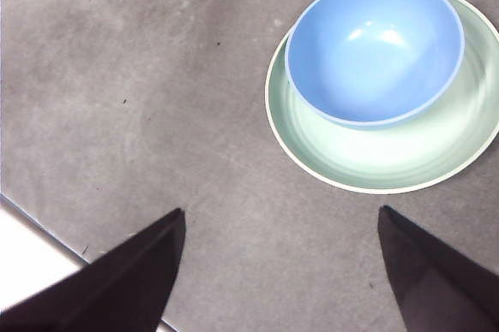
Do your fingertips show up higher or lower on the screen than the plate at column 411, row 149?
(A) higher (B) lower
(B) lower
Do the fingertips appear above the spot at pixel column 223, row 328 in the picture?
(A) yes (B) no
(A) yes
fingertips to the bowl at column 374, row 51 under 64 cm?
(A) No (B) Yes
(B) Yes
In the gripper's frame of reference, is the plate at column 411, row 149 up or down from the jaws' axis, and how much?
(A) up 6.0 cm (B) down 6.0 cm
(B) down 6.0 cm
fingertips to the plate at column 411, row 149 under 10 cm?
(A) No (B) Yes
(A) No
